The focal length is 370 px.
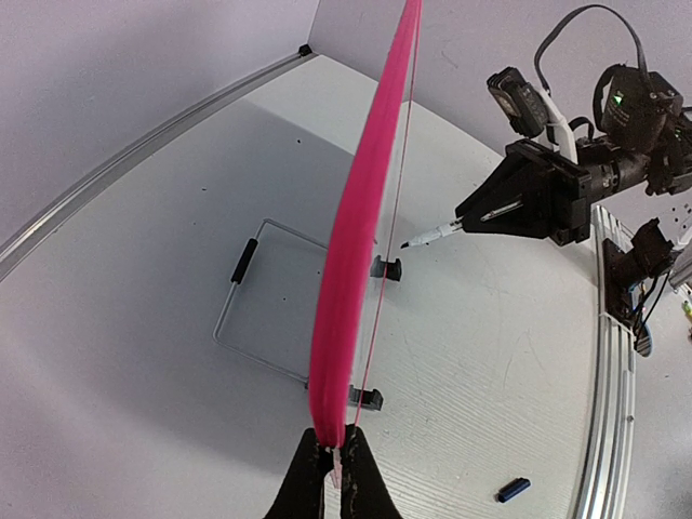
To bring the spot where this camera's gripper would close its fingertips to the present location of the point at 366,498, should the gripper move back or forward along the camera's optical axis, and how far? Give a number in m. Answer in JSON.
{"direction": "back", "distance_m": 0.033}

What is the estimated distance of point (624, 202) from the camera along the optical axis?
0.637m

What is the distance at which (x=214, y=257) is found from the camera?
0.384 metres

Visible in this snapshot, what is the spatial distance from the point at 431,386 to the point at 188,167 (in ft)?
1.302

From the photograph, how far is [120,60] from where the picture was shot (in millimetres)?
362

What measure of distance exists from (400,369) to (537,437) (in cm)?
20.0

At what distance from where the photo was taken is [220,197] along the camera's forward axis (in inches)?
16.99

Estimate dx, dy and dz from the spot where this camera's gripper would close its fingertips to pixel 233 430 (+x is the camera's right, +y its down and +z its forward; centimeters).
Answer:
(-9.2, 10.5, 19.7)

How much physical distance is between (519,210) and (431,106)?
53.3cm

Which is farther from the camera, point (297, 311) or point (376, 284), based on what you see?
point (376, 284)

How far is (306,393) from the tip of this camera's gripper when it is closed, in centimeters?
25.1

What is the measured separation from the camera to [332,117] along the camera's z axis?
0.591 m

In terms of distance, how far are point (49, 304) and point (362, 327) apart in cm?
33.5

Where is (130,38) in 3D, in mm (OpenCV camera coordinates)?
(-256, -266, 354)

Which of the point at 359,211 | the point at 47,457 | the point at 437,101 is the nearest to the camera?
the point at 359,211

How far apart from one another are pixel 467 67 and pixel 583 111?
0.812 ft

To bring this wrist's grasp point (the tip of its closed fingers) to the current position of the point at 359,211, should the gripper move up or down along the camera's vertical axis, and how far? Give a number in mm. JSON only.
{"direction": "up", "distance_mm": 58}

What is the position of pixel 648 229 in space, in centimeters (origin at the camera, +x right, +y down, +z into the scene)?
(54.1, -4.0, 48.1)

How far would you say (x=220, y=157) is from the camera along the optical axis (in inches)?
18.52

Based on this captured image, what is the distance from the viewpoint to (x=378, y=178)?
60 mm

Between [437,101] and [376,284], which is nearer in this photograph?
[376,284]

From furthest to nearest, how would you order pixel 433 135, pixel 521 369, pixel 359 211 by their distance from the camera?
pixel 433 135 > pixel 521 369 > pixel 359 211

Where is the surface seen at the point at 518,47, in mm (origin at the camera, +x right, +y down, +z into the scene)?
(338, -383, 555)

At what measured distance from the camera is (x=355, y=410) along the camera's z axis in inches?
12.99

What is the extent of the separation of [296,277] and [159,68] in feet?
1.162

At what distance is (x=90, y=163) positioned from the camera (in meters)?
0.413

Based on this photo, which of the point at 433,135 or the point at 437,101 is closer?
the point at 433,135
